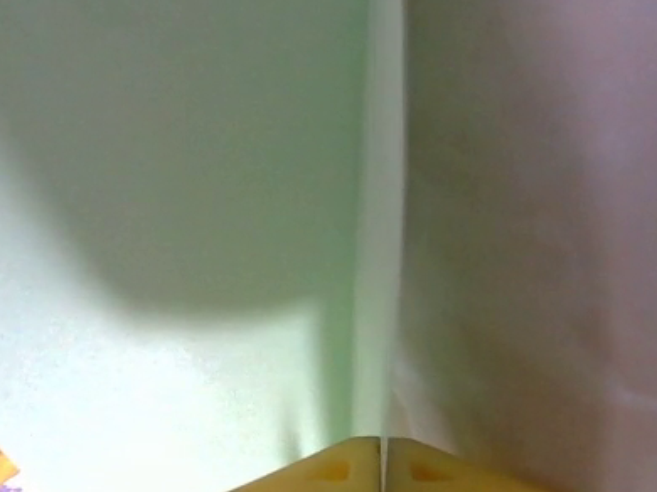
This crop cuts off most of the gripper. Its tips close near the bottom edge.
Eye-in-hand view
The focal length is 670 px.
If I'm the end effector, what's the offset to the light green paper sheet at (122, 76) from my fingertips?
To get to the light green paper sheet at (122, 76): 4.1 centimetres left, 4.7 centimetres up and 3.9 centimetres forward.
